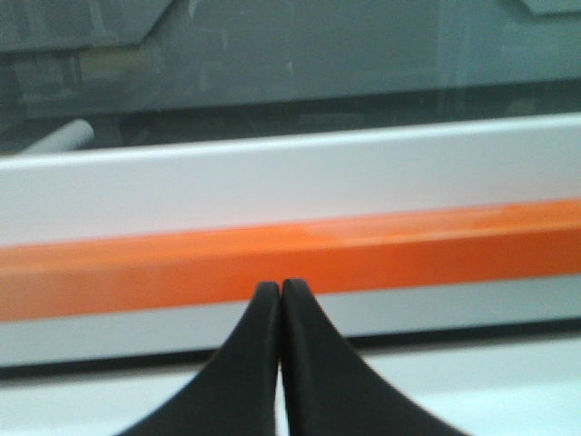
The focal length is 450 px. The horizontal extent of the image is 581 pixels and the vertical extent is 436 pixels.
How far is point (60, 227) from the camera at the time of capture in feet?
0.61

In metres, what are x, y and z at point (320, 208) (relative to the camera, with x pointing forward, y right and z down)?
(0.187, 0.017, 0.004)

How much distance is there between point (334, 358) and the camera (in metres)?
0.08

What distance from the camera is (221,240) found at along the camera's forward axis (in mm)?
180

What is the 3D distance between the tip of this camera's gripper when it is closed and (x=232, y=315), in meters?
0.09

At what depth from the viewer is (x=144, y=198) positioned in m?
0.18

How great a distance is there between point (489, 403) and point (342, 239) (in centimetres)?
10.1

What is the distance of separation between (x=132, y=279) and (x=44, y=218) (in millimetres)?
46

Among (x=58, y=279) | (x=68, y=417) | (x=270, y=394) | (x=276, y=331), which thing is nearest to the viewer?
(x=270, y=394)

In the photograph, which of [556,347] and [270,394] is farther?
[556,347]

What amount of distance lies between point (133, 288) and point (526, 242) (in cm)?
15.5

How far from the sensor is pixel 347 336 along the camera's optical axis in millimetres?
214

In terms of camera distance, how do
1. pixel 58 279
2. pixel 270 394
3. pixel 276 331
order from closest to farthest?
pixel 270 394 < pixel 276 331 < pixel 58 279

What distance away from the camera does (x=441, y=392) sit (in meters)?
0.20

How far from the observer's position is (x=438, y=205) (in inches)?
7.42

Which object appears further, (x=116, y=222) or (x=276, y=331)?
(x=116, y=222)

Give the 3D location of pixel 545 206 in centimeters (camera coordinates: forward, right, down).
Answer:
(18.9, 11.2, 0.3)

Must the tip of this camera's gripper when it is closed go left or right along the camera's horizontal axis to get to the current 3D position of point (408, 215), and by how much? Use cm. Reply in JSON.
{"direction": "right", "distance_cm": 5.4}

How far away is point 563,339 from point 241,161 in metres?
0.18

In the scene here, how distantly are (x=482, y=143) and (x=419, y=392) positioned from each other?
0.11 metres

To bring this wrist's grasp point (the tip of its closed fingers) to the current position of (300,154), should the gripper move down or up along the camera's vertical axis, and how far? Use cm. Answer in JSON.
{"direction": "up", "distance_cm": 4.7}

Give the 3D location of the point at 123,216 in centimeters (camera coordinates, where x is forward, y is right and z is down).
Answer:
(18.6, -6.4, 0.8)

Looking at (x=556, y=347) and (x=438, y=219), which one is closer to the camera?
(x=438, y=219)

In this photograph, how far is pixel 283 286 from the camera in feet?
0.37

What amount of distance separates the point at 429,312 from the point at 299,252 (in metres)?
0.08

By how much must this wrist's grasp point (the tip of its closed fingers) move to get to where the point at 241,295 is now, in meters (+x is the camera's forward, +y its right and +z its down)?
(0.058, -0.015, 0.009)

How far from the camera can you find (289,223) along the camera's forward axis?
7.37 inches
